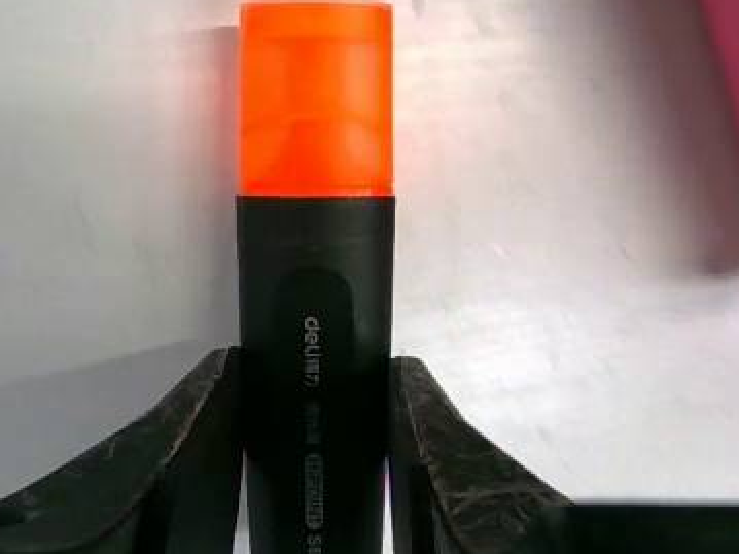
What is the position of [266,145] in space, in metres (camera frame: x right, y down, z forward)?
(-0.017, -0.021, 0.131)

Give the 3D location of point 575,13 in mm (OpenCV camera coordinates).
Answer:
(44, -56, 174)

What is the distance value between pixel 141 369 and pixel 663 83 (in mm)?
129

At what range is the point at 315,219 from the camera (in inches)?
5.17

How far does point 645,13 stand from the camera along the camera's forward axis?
0.179m

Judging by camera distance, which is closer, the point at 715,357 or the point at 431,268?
the point at 431,268

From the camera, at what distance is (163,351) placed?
0.157m

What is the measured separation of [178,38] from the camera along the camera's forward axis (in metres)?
0.150

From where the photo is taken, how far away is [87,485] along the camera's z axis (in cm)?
8.5

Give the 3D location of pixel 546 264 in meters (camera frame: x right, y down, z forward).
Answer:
(0.039, -0.003, 0.180)

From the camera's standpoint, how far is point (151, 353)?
0.156m

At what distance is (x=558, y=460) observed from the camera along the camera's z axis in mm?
188

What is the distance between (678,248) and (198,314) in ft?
0.364

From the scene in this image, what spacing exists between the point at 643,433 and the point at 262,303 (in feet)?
0.351

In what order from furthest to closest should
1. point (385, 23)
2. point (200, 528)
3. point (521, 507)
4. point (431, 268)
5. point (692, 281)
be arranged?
1. point (692, 281)
2. point (431, 268)
3. point (385, 23)
4. point (200, 528)
5. point (521, 507)

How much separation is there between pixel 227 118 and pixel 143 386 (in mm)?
54

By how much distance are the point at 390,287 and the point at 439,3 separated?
0.062 meters

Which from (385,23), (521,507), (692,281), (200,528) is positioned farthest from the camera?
(692,281)

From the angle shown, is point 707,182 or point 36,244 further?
point 707,182

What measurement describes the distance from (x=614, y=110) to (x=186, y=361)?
0.107m

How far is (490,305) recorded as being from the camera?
0.177 meters

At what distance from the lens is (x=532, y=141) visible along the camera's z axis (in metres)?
0.175

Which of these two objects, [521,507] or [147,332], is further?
[147,332]
